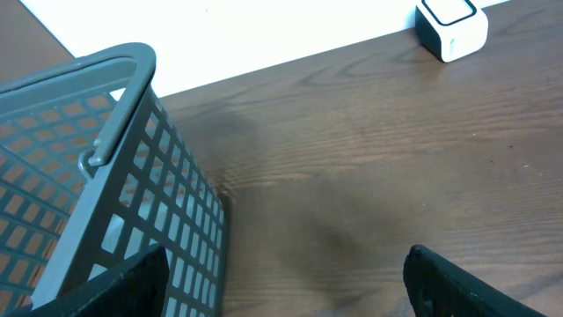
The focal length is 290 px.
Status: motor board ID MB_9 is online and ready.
**Question:** Next: the point at (311, 161) or the point at (543, 207), which is closer to the camera?
**Answer:** It's the point at (543, 207).

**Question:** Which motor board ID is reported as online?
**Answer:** MB_9

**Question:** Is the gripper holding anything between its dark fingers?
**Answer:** No, there is nothing between the fingers.

**Question:** how far away is the point at (218, 252) from the camera in this shot
**Answer:** Looks like 0.39 m.

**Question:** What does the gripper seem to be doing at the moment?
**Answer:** Hovering open over the table

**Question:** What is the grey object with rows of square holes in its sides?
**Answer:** It is a grey plastic basket.

**Question:** Which object, the basket at (183, 216) or the point at (382, 225), has more distance to the camera?
**Answer:** The point at (382, 225) is the more distant one.

**Question:** between the point at (360, 304) and the point at (258, 144) which is further from camera
**Answer:** The point at (258, 144), by depth.

